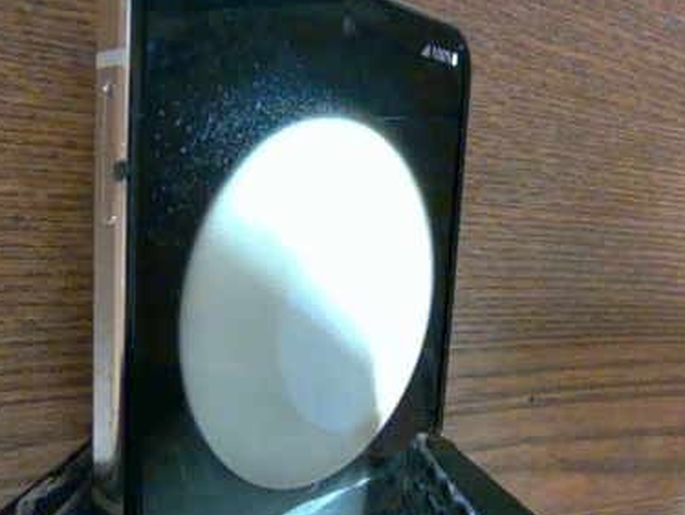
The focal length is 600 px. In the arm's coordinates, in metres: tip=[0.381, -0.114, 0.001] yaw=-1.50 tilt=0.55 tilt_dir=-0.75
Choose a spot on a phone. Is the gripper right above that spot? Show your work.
Phone: at (282, 253)
Going straight down, the gripper lands at: (276, 464)
Gap right in the image ≈ -0.002 m
Gap up in the image ≈ 0.034 m
Image right, in the arm's axes = (cos(yaw), sin(yaw)) = (cos(-1.50), sin(-1.50)) = (0.071, -0.997)
Image up, in the arm's axes = (-sin(yaw), cos(yaw)) = (0.997, 0.071)
Move = gap right × image right + gap up × image up = -0.002 × (0.071, -0.997) + 0.034 × (0.997, 0.071) = (0.034, 0.004) m
New position = tip + move = (0.381, -0.114) + (0.034, 0.004) = (0.415, -0.110) m
Distance to move = √(0.034² + 0.004²) = 0.034 m
Lined up (within 0.02 m)? 0.034 ≥ 0.02, so no
